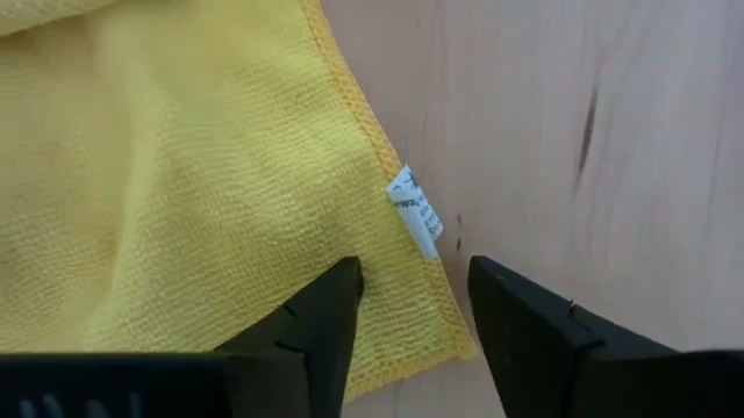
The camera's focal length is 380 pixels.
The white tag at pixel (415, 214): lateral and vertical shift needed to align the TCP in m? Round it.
right 0.00 m and up 0.02 m
